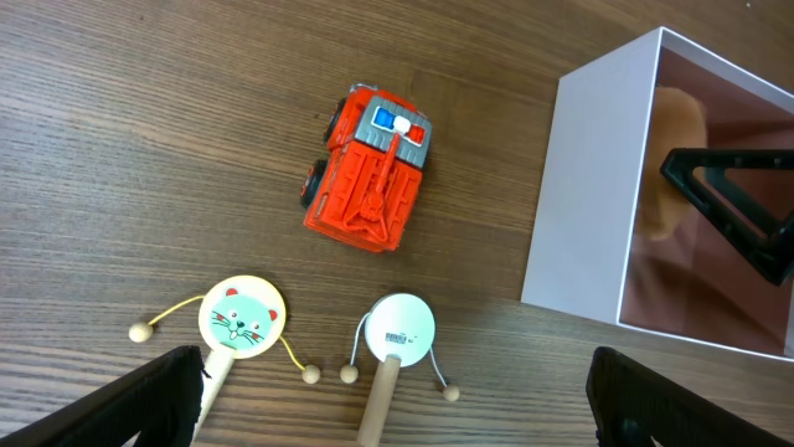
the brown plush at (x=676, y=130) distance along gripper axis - 20.5cm
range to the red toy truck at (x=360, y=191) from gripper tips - 12.6cm
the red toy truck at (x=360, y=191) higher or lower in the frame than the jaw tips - higher
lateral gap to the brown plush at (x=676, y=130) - 19.3cm right
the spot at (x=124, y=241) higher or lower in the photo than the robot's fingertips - higher
